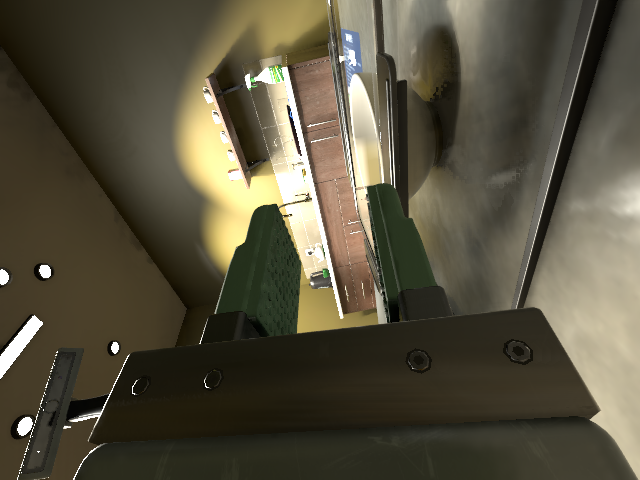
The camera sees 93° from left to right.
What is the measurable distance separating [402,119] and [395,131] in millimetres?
12

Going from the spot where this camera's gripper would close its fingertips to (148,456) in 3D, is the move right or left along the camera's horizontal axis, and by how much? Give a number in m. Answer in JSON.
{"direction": "left", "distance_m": 0.036}

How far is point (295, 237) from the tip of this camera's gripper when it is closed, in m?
2.869

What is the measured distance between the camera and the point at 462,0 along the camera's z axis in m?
0.169

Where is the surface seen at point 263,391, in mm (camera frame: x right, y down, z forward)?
(-11, 31, 61)

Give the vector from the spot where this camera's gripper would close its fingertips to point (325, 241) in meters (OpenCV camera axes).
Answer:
(0.037, 0.016, 2.147)

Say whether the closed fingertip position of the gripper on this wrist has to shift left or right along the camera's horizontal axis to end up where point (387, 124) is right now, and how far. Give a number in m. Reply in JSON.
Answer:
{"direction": "right", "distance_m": 0.027}

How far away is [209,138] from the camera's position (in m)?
2.350

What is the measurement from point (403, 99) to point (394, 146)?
0.022 meters

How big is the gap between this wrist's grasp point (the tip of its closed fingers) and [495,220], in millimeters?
114

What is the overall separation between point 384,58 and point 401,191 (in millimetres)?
69

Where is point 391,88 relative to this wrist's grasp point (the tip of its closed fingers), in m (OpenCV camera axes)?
(0.026, -0.060, -0.001)

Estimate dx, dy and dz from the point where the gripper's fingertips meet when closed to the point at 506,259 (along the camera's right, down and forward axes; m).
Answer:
(0.106, 0.016, 0.049)

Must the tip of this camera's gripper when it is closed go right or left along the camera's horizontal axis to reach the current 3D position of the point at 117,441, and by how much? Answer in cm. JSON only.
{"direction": "left", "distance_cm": 4.5}

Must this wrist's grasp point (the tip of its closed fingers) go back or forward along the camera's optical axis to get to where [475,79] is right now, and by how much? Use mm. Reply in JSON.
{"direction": "forward", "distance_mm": 42}

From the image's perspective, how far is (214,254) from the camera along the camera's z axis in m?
3.021

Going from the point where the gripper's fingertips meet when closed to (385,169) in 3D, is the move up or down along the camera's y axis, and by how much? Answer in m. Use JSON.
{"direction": "up", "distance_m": 0.035}

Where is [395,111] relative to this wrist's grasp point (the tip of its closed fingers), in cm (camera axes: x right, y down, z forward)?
(2.9, -5.3, 0.5)

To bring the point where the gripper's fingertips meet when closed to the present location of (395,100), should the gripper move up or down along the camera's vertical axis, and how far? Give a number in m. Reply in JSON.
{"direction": "up", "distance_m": 0.057}

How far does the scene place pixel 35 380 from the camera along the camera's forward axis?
167.5cm
